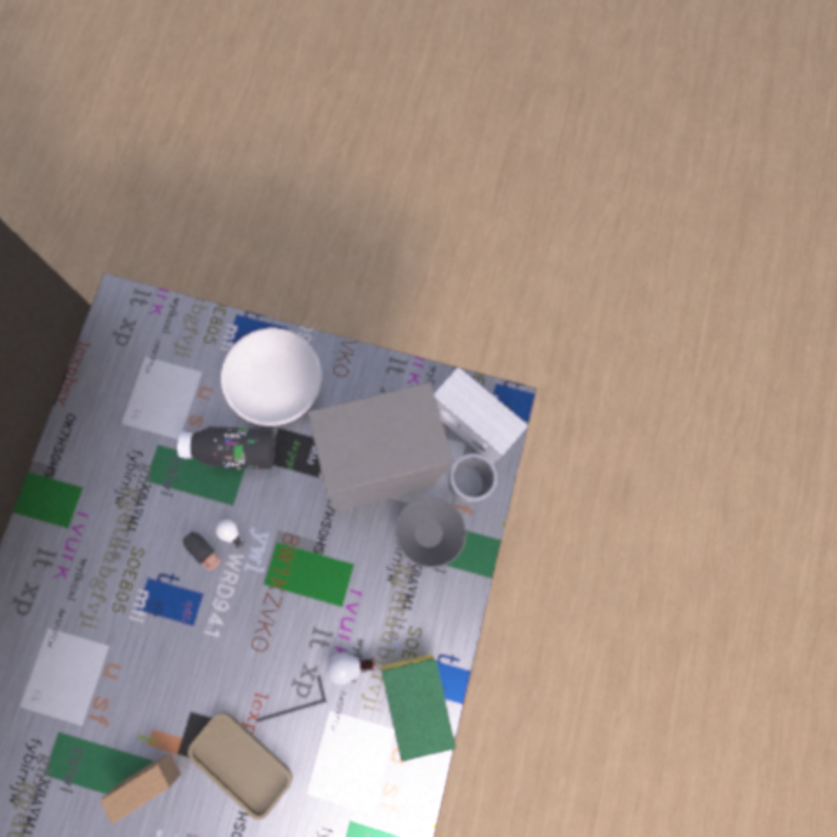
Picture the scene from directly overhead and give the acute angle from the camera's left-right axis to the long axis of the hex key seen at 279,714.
16°.
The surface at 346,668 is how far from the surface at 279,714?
9.5 cm.
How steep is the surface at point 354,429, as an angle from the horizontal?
0°.
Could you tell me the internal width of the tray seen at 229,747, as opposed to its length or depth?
5.2 cm.
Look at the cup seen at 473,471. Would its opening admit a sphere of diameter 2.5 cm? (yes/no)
Yes.
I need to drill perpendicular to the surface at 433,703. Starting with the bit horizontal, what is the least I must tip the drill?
90°.
